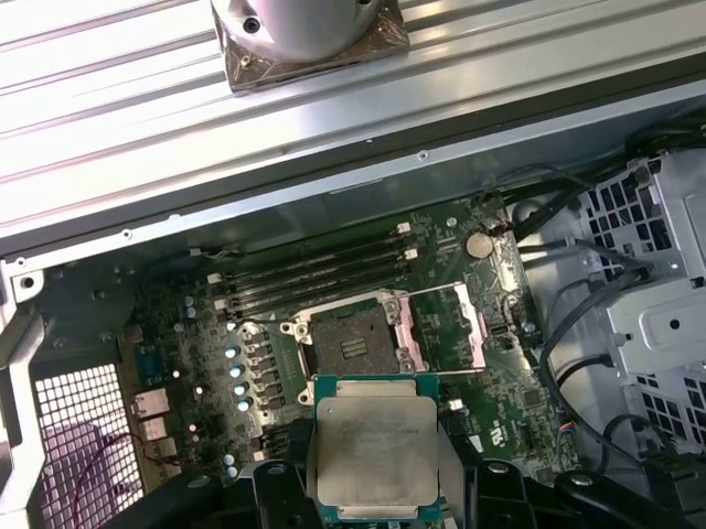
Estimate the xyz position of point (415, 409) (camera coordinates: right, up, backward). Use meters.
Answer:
(0.023, -0.050, -0.155)

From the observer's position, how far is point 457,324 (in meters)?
0.337

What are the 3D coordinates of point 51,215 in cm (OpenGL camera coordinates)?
(-25.3, 4.6, -36.6)

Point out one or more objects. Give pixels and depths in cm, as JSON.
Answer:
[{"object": "cpu", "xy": [374, 452], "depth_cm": 15.4}]

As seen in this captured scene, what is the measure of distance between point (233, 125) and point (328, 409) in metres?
0.298

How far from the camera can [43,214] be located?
0.366m

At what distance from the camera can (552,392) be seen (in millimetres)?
325

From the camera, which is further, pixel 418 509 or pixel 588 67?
pixel 588 67

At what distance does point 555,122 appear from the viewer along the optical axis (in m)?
0.196

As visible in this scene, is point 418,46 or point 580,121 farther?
point 418,46

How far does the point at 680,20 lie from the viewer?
1.197ft

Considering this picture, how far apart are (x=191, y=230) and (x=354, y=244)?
0.520 feet

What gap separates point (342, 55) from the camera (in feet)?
1.207

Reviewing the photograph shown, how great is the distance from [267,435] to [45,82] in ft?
1.160

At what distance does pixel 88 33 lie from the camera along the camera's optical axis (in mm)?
381

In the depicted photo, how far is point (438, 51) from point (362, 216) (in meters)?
0.175

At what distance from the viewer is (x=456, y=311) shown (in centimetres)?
33.8

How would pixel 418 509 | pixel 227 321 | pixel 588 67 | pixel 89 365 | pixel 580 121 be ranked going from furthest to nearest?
pixel 588 67 > pixel 227 321 > pixel 89 365 > pixel 580 121 > pixel 418 509
